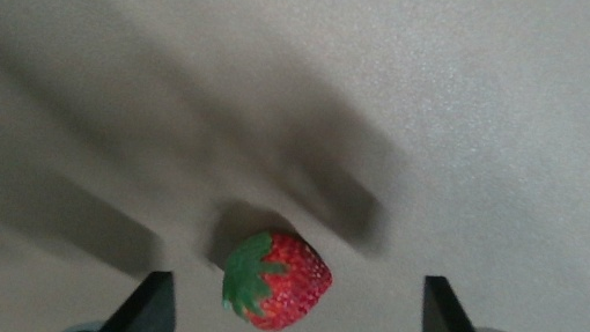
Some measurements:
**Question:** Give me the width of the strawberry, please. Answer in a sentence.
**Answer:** The real-world width of the strawberry is close to 0.031 m.

